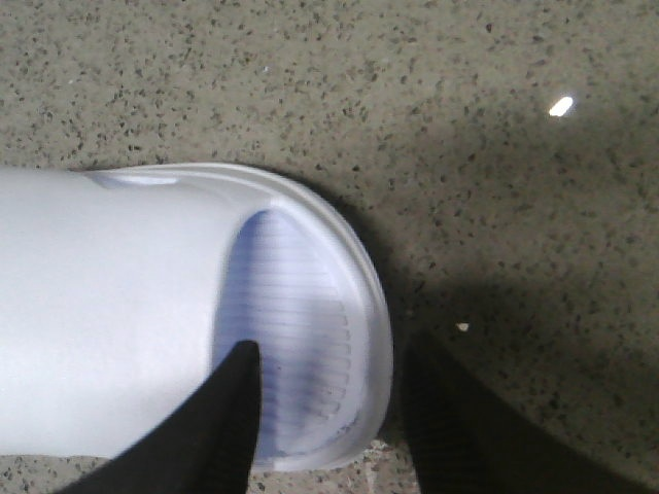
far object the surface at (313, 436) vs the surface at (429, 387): the surface at (313, 436)
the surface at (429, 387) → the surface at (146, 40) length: 18.8 cm
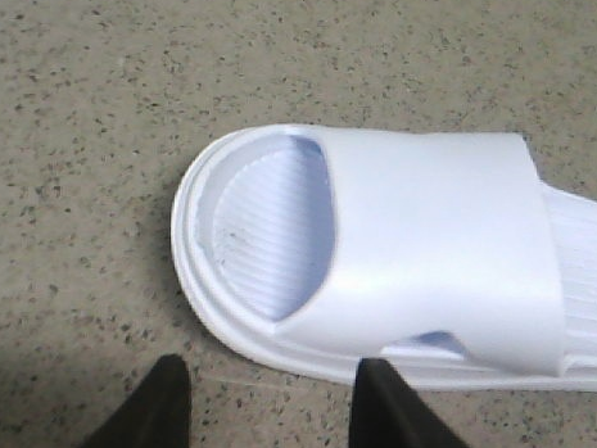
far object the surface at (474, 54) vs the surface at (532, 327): the surface at (474, 54)
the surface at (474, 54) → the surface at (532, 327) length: 18.4 cm
